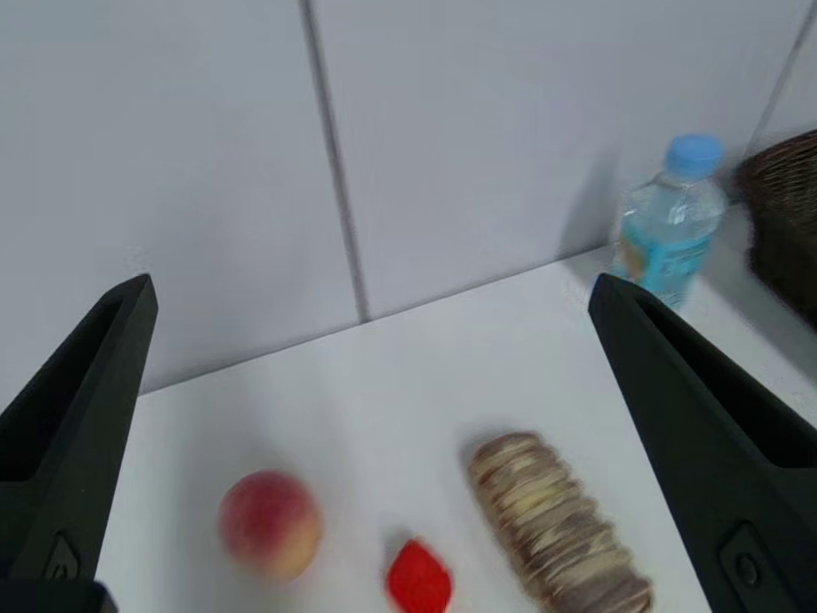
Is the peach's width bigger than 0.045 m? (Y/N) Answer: Y.
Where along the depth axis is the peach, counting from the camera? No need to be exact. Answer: 0.40 m.
